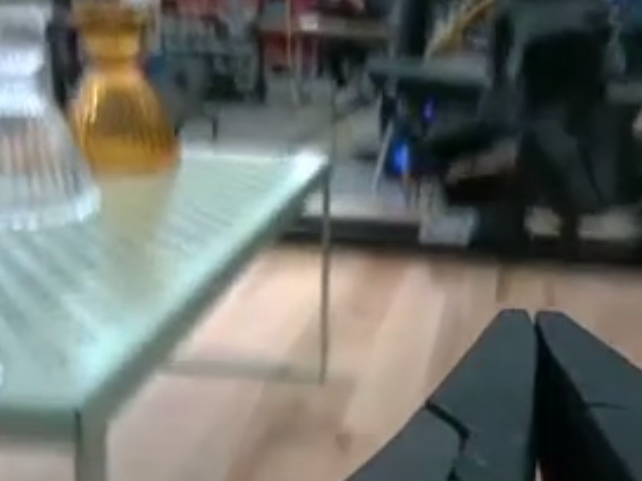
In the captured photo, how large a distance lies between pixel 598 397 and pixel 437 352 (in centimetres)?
38.7

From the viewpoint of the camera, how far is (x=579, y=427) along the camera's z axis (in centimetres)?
7.5

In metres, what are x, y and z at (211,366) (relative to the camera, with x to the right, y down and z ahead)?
(-0.059, 0.070, 0.449)

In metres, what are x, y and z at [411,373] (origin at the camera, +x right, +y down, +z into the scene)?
(0.053, 0.076, 0.435)

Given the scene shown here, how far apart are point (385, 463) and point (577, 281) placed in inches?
20.12

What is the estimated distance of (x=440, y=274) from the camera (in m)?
0.554

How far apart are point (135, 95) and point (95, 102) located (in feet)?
0.065

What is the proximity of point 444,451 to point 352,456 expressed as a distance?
0.318m

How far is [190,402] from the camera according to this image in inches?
16.46

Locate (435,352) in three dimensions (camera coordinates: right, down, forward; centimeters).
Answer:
(6.9, 6.7, 45.6)

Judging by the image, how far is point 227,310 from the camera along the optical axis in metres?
0.509

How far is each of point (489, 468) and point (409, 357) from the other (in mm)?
395

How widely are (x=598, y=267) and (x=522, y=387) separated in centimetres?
52.2

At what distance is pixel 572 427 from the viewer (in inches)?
3.07

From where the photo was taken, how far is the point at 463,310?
507mm

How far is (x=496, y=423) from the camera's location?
7.0 cm

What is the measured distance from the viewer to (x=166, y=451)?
1.247ft

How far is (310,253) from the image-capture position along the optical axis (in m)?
0.591
